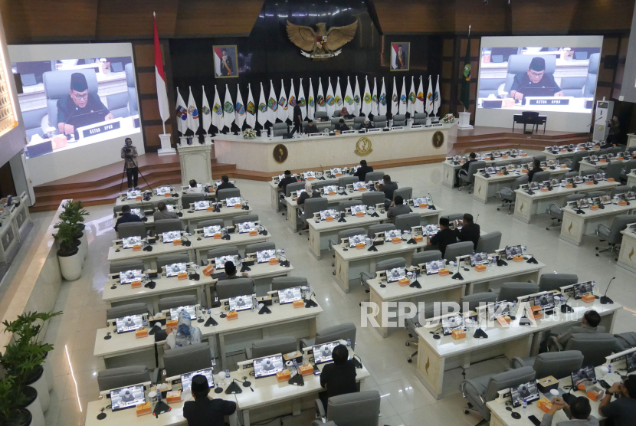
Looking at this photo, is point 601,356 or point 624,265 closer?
point 601,356

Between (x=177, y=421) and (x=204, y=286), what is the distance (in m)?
3.04

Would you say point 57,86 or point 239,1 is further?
point 239,1

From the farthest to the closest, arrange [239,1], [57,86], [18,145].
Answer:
1. [239,1]
2. [57,86]
3. [18,145]

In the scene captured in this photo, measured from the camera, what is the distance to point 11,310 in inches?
271

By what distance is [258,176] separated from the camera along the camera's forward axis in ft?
50.6

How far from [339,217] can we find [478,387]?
5150mm

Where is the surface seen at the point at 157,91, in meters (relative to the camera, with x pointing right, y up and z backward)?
(-5.60, 4.23, -16.33)

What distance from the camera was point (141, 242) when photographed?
887 centimetres

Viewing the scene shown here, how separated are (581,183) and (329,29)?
1174cm

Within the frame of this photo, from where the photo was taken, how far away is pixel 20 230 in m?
11.1

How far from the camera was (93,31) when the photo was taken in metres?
15.1

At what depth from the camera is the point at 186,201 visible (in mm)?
11094

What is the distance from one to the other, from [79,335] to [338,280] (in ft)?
15.1

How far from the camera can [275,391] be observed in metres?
5.27

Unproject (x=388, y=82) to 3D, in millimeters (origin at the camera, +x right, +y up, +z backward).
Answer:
(3118, 5809, -20828)

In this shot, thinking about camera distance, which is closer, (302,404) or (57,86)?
(302,404)

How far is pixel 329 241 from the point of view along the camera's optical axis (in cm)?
1007

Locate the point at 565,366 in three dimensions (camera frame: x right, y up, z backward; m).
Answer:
(2.91, -1.80, -5.50)

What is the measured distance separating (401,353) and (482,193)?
768cm

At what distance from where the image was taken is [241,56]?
1839cm

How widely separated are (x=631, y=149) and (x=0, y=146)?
17.5 metres

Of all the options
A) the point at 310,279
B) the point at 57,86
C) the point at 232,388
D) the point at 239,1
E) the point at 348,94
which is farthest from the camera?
the point at 348,94
